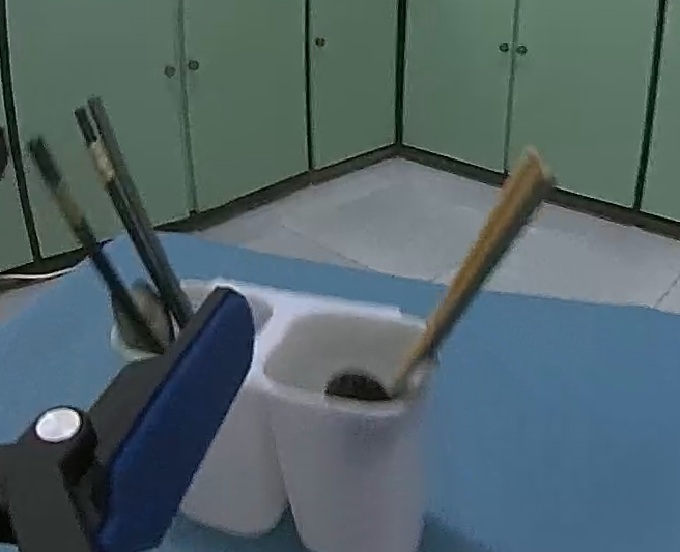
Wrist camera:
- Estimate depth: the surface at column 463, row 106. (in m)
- In this image, the depth of the surface at column 463, row 106 is roughly 2.02 metres.
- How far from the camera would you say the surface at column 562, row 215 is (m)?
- From the viewpoint of this photo, the surface at column 562, row 215 is 1.83 metres away.
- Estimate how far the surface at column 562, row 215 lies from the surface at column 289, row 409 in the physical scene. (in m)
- The distance separating the surface at column 289, row 409 and the surface at column 562, row 215 is roughly 1.72 metres.
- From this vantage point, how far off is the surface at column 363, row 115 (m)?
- The depth of the surface at column 363, row 115 is 2.13 metres.
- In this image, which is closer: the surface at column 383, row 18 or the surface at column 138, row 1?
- Comparing the surface at column 383, row 18 with the surface at column 138, row 1, the nearer to the camera is the surface at column 138, row 1.
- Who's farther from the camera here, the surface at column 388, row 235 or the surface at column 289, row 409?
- Depth comparison of the surface at column 388, row 235 and the surface at column 289, row 409: the farther is the surface at column 388, row 235.
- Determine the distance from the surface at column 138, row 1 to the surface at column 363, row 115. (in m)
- The vector from the surface at column 138, row 1 to the surface at column 363, row 115 has a length of 0.93 metres.
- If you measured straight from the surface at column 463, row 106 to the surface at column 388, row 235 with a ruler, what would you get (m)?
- Straight-line distance, the surface at column 463, row 106 to the surface at column 388, row 235: 0.58 metres.
